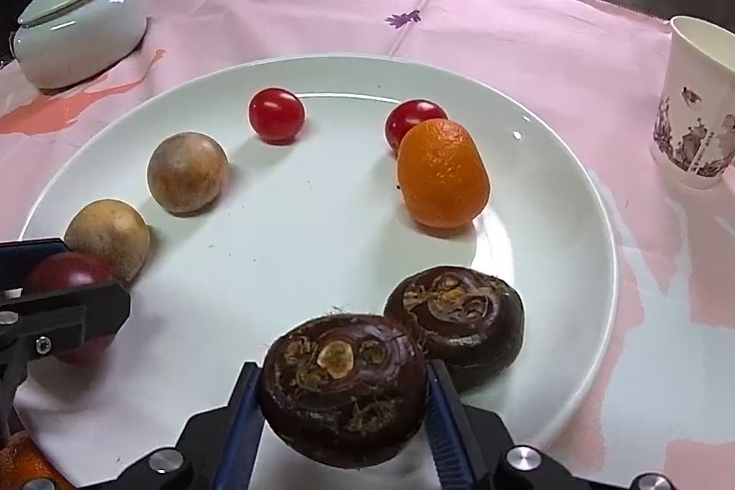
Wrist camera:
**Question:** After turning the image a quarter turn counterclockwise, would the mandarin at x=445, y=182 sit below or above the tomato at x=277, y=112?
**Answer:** above

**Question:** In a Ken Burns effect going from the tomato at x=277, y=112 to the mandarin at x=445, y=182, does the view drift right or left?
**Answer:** right

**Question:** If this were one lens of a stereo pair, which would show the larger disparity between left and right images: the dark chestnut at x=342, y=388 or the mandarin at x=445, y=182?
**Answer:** the dark chestnut

